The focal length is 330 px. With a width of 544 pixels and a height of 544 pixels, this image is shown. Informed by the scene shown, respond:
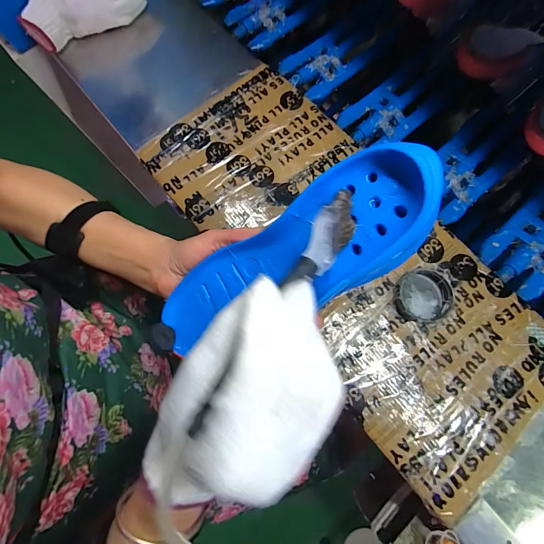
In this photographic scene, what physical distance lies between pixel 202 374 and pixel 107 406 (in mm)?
208

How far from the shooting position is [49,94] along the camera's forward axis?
58.5 centimetres

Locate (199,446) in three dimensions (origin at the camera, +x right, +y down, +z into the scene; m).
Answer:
(-0.034, 0.081, 0.163)

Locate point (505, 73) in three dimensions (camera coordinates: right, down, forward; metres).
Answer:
(0.310, -0.265, 0.409)

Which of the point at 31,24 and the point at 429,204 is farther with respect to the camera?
the point at 31,24

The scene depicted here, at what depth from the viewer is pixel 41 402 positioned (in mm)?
239

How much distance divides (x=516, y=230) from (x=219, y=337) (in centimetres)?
46.6

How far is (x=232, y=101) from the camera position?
18.14 inches

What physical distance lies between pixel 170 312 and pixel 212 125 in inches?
11.66

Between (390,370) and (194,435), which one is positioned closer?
(194,435)

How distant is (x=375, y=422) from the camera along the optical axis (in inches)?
14.63

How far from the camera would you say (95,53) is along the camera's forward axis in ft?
1.73

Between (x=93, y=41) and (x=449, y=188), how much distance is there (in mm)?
608

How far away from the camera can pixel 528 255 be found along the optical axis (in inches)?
16.95

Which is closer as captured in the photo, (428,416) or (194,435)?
(194,435)

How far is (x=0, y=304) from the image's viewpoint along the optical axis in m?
0.23

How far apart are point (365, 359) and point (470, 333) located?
0.421ft

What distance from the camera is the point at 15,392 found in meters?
0.21

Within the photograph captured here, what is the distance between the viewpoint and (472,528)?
35.0 cm

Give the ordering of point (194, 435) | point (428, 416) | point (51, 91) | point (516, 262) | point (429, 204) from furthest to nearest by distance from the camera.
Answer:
point (51, 91), point (516, 262), point (428, 416), point (429, 204), point (194, 435)

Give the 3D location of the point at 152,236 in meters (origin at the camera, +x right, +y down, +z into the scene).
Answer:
(-0.120, -0.038, 0.329)

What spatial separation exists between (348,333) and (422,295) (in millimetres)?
102

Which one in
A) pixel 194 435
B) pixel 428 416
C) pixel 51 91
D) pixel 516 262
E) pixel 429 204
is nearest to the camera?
pixel 194 435
